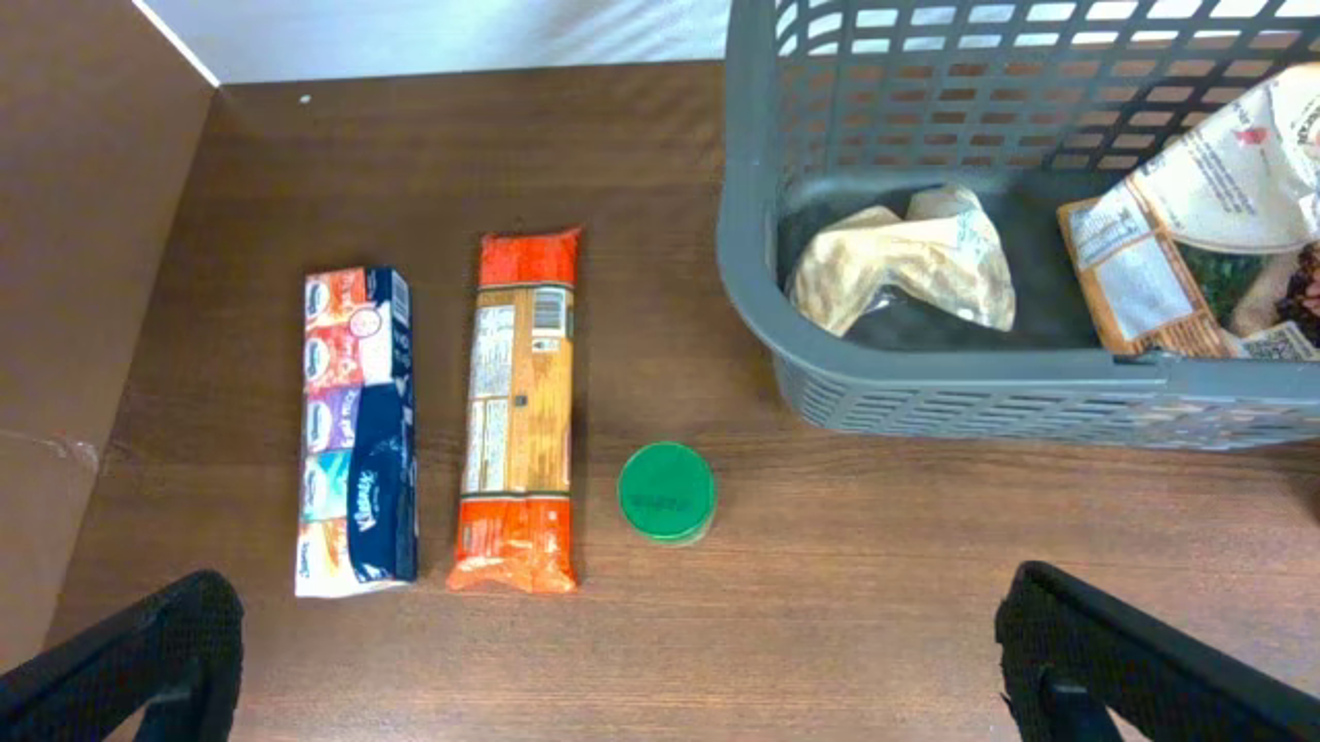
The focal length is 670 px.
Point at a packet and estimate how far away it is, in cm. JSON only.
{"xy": [516, 516], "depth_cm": 51.0}
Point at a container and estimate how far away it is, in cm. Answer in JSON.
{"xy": [1015, 99], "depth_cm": 48.2}
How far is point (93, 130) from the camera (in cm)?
58.5
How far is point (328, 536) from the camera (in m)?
0.487
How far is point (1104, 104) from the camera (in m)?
0.481
